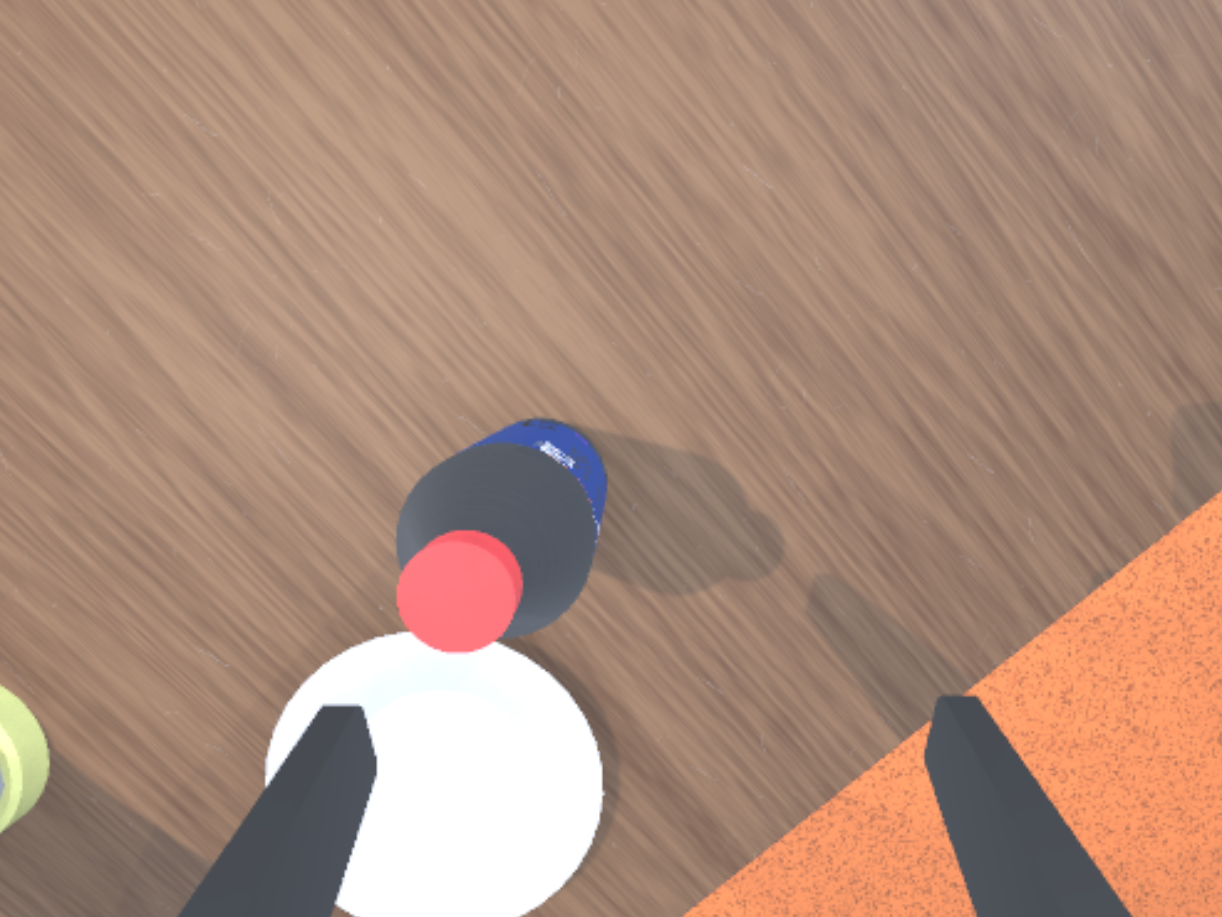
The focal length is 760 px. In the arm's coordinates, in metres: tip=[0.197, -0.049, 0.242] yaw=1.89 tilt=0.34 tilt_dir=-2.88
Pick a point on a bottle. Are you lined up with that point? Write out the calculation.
Bottle: at (511, 511)
Going straight down, the gripper lands at: (642, 496)
Gap right in the picture ≈ -0.039 m
Gap up in the picture ≈ 0.025 m
Picture right, in the arm's axes = (cos(yaw), sin(yaw)) = (cos(1.89), sin(1.89)) = (-0.314, 0.949)
Picture up, in the arm's axes = (-sin(yaw), cos(yaw)) = (-0.949, -0.314)
Move = gap right * picture right + gap up * picture up = -0.039 * (-0.314, 0.949) + 0.025 * (-0.949, -0.314) = (-0.011, -0.045) m
New position = tip + move = (0.197, -0.049) + (-0.011, -0.045) = (0.186, -0.094) m
Distance to move = sqrt((-0.011)^2 + (-0.045)^2) = 0.046 m
Lined up (within 0.02 m)? 0.046 >= 0.02, so no
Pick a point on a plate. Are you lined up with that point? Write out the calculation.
Plate: at (457, 781)
Going straight down, the gripper lands at: (642, 496)
Gap right in the picture ≈ -0.098 m
Gap up in the picture ≈ -0.148 m
Picture right, in the arm's axes = (cos(yaw), sin(yaw)) = (cos(1.89), sin(1.89)) = (-0.314, 0.949)
Picture up, in the arm's axes = (-sin(yaw), cos(yaw)) = (-0.949, -0.314)
Move = gap right * picture right + gap up * picture up = -0.098 * (-0.314, 0.949) + (-0.148) * (-0.949, -0.314) = (0.171, -0.047) m
New position = tip + move = (0.197, -0.049) + (0.171, -0.047) = (0.368, -0.096) m
Distance to move = sqrt(0.171^2 + (-0.047)^2) = 0.177 m
Lined up (within 0.02 m)? 0.177 >= 0.02, so no
